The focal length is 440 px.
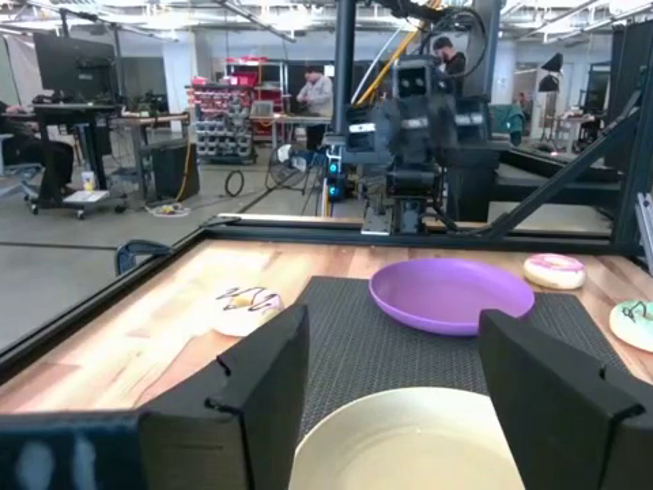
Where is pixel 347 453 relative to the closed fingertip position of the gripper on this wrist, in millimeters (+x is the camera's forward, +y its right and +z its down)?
(181, -4, 118)

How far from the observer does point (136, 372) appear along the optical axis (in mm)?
413

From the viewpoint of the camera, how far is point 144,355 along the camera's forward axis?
17.28 inches

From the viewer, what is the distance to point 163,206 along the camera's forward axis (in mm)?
3926

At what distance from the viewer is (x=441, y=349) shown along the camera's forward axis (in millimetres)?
422

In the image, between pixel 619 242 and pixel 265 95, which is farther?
pixel 265 95

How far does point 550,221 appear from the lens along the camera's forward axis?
826 millimetres

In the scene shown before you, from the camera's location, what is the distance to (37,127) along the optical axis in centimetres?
379.5

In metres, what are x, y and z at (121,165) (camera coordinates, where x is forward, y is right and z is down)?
(4.226, -1.886, -0.735)

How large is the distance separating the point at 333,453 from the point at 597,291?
0.457 meters

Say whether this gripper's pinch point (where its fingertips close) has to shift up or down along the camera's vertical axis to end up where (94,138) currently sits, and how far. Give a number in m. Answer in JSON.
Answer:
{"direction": "up", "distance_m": 0.924}

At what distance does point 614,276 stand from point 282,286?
1.558 ft

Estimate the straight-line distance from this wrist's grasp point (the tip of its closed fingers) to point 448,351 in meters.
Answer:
0.334

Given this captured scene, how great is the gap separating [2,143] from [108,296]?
13.528 feet

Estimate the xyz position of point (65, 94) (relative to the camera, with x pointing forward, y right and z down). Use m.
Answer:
(3.699, -2.087, -1.208)

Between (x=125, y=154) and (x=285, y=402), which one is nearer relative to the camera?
(x=285, y=402)

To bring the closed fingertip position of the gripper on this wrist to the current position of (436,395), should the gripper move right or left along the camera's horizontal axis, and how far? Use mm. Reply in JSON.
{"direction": "right", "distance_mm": 66}

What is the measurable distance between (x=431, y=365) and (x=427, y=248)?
0.369 metres

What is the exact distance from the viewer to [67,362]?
43.5cm

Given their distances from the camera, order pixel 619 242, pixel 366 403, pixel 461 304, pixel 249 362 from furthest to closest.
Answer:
1. pixel 619 242
2. pixel 461 304
3. pixel 366 403
4. pixel 249 362

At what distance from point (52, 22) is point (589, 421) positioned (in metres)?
5.275

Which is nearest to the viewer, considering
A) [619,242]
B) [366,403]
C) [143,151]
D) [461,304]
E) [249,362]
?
[249,362]

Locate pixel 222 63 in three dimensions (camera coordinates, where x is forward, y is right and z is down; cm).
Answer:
(457.2, -104.7, -184.3)

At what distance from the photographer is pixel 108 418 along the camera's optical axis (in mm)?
37

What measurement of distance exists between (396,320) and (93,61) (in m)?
4.164

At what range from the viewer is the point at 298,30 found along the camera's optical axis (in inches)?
174.29

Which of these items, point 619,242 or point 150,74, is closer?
point 619,242
